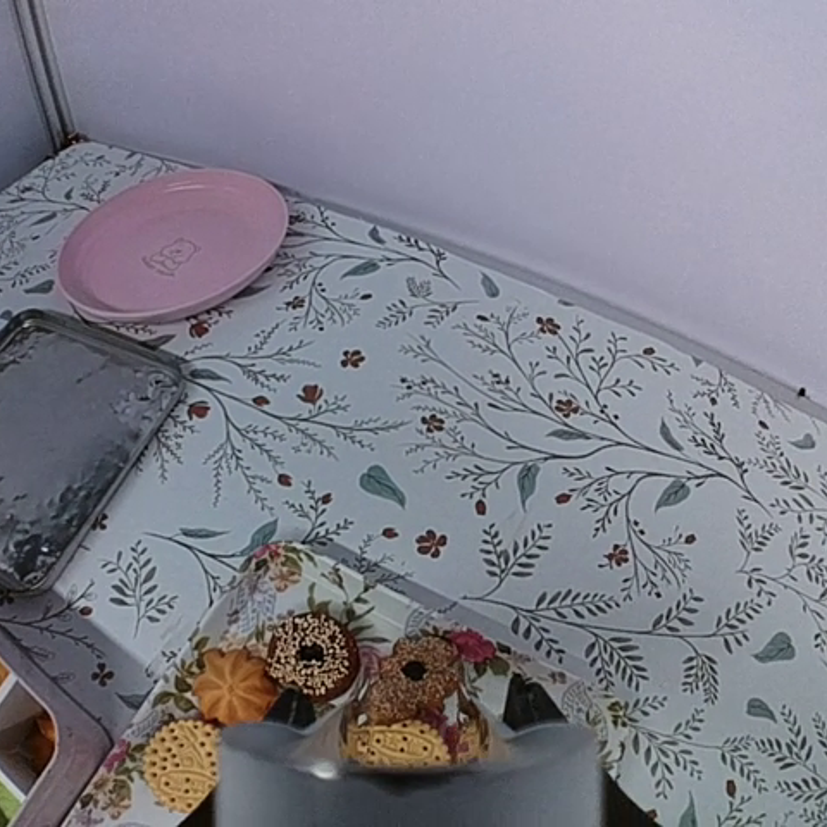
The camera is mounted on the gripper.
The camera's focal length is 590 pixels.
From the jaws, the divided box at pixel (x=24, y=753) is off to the left as seen in the photo.
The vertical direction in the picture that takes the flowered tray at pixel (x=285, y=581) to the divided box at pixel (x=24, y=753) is down.
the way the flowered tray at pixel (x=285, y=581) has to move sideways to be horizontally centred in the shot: right.
